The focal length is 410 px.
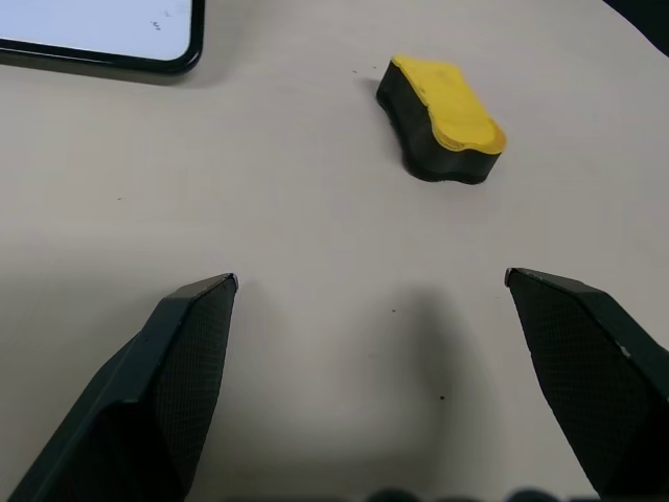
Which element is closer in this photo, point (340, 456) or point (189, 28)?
point (340, 456)

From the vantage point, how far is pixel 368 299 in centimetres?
11.8

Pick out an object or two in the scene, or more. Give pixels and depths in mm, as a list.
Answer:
- eraser (442,118): 145 mm

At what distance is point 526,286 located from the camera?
9.4 cm

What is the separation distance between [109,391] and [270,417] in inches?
1.67

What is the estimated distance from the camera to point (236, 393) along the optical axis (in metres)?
0.094

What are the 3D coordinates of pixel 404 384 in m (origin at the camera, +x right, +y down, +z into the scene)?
(0.019, 0.034, 0.106)

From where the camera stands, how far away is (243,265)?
114 mm

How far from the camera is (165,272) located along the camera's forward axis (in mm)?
106

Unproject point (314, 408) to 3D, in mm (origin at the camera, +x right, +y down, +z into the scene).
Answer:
(-4, 37, 97)

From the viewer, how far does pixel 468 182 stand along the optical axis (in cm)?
16.5

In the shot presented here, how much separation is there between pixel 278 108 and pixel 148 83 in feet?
0.156

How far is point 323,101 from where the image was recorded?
0.174 meters

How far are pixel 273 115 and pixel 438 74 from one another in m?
0.069

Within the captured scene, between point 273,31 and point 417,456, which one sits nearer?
point 417,456

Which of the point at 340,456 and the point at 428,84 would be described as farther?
the point at 428,84

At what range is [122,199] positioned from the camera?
0.116 m

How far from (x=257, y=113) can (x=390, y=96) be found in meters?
0.055
